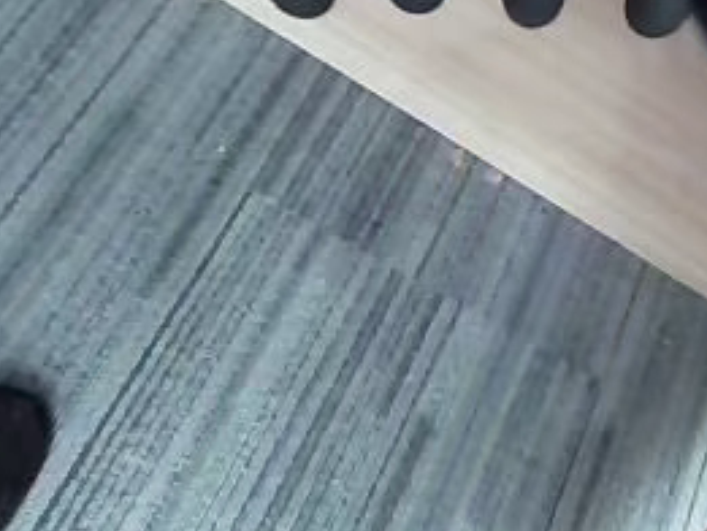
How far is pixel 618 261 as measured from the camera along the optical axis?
662 millimetres

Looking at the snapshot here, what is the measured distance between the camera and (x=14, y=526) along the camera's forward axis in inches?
21.46

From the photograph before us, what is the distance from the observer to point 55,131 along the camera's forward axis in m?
0.580

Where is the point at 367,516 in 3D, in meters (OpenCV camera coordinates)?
(0.012, 0.169, 0.587)

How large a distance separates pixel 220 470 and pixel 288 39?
1.004ft

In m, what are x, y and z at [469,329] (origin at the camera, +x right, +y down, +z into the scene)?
(0.088, 0.048, 0.624)

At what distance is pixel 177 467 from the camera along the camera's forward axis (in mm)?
568

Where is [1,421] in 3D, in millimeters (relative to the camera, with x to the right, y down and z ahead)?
(-196, 86, 540)

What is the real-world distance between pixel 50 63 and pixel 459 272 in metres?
0.310

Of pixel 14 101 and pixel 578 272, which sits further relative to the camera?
pixel 578 272

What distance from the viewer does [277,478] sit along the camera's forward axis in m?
0.579

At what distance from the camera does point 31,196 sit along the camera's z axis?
57.0cm

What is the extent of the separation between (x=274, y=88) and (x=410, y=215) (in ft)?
0.445

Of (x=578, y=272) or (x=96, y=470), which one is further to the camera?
(x=578, y=272)

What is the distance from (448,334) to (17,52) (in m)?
0.343

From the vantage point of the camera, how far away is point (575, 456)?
627 millimetres

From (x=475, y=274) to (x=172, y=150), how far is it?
0.766 feet

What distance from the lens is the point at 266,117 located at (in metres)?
0.612

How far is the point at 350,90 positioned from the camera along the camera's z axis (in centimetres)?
63.1
